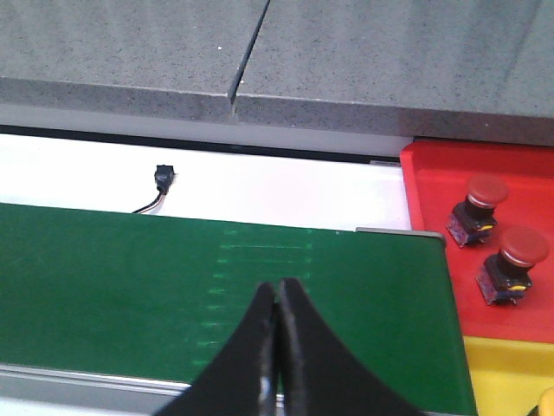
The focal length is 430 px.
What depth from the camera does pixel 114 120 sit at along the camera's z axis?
1.838 feet

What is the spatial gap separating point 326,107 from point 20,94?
379 millimetres

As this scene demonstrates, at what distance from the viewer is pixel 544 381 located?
35.7cm

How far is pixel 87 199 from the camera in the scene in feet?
1.671

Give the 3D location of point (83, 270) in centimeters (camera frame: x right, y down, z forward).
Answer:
(-15.8, 6.0, 35.6)

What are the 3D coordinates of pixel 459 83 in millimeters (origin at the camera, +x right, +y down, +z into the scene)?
(218, -135, 506)

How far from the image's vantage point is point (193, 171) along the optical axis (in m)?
0.543

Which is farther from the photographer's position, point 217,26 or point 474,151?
point 217,26

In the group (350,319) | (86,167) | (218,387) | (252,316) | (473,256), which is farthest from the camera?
(86,167)

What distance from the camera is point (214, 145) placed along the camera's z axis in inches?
22.54

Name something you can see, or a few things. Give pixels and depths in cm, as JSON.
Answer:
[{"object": "red tray", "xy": [433, 185], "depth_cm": 52.3}]

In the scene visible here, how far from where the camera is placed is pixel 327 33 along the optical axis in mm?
599

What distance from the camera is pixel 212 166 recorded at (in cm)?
54.8

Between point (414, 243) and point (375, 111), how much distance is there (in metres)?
0.177

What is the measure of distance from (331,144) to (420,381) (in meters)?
0.319

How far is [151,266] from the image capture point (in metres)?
0.359

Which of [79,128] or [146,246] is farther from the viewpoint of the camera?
[79,128]

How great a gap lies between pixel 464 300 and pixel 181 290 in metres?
0.266
